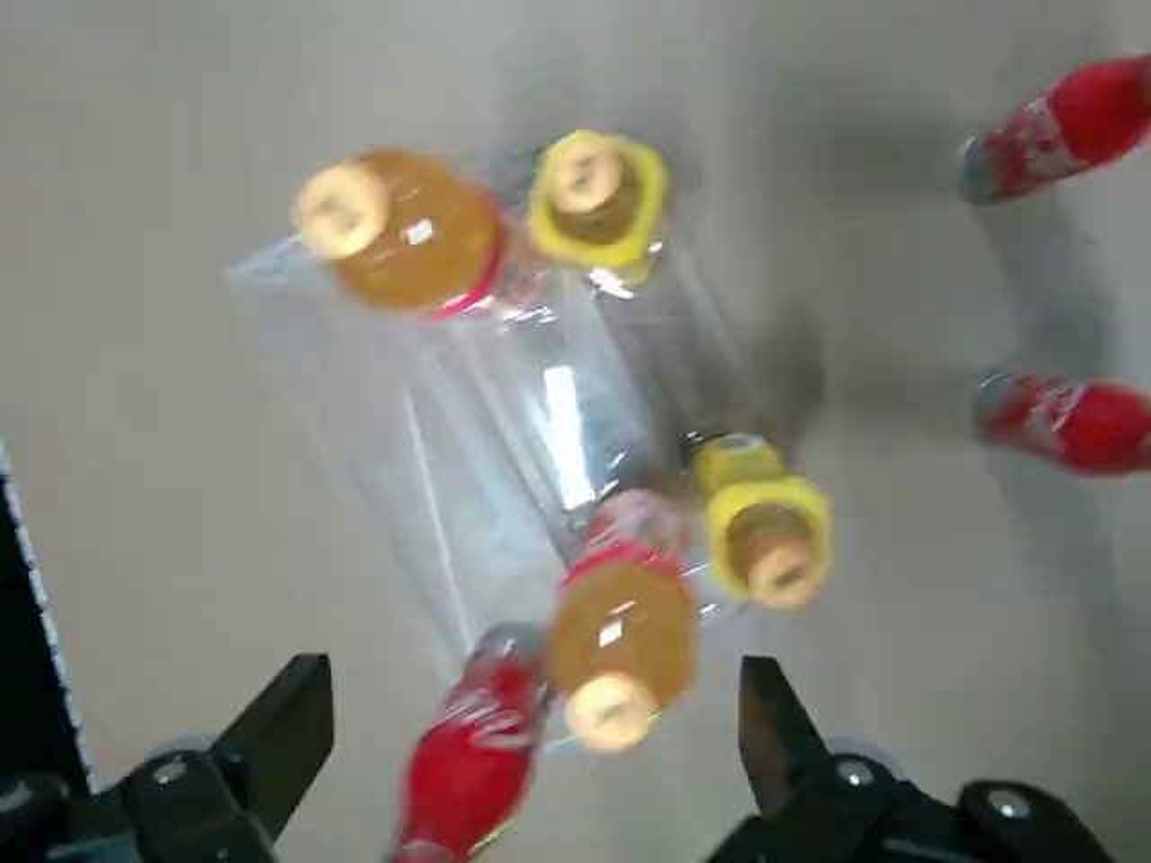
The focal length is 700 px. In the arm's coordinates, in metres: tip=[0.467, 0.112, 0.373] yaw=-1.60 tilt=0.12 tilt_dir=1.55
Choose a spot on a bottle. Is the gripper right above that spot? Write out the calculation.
Bottle: pixel (1088, 121)
Where the gripper would land: (635, 445)
Error right in the image ~ 0.235 m
Error up in the image ~ 0.186 m
Image right, in the arm's axes = (cos(yaw), sin(yaw)) = (cos(-1.60), sin(-1.60)) = (-0.029, -1.000)
Image up, in the arm's axes = (-sin(yaw), cos(yaw)) = (1.000, -0.029)
Move = error right * image right + error up * image up = 0.235 * (-0.029, -1.000) + 0.186 * (1.000, -0.029) = (0.179, -0.240) m
Target = tip + move = (0.467, 0.112) + (0.179, -0.240) = (0.646, -0.128) m
Distance to move = sqrt(0.179**2 + (-0.240)**2) = 0.299 m
Lined up (within 0.02 m)? 0.299 >= 0.02, so no
